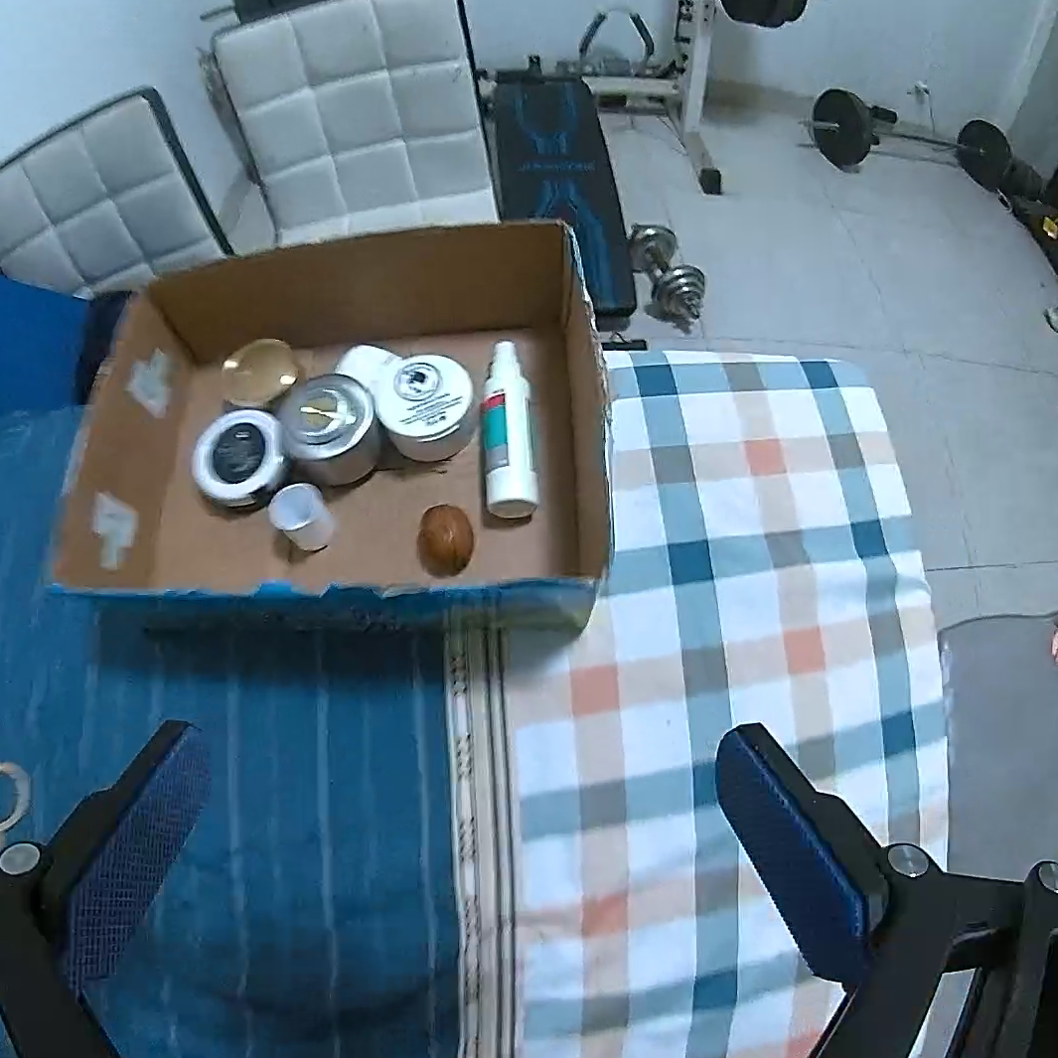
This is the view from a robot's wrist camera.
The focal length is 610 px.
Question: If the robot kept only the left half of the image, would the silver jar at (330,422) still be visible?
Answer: Yes.

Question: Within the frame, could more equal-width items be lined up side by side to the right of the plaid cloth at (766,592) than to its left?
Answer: No.

